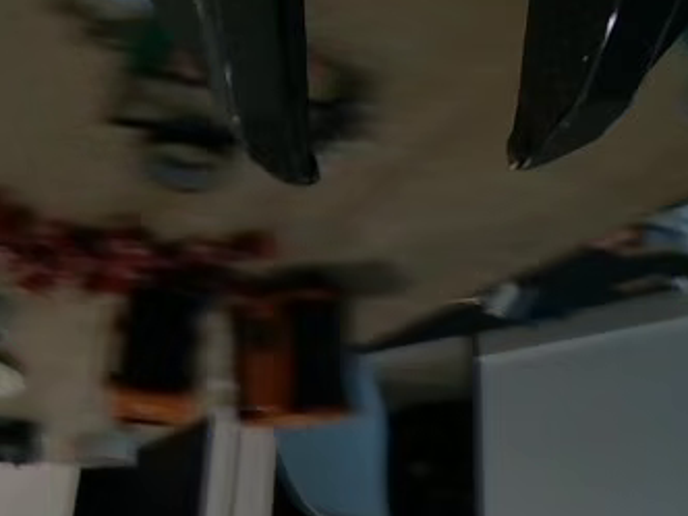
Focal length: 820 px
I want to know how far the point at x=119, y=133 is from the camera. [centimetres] 41.3 centimeters, roughly.
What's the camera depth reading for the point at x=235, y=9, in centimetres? The camera is 7.3 centimeters from the point at x=235, y=9.
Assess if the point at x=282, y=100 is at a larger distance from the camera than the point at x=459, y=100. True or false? False.
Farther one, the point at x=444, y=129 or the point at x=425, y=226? The point at x=425, y=226, by depth.
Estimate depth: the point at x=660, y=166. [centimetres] Approximately 42.1 centimeters.
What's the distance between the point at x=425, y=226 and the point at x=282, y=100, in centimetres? Just about 41.0 centimeters.
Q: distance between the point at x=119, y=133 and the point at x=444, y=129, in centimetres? About 15.9 centimeters apart.
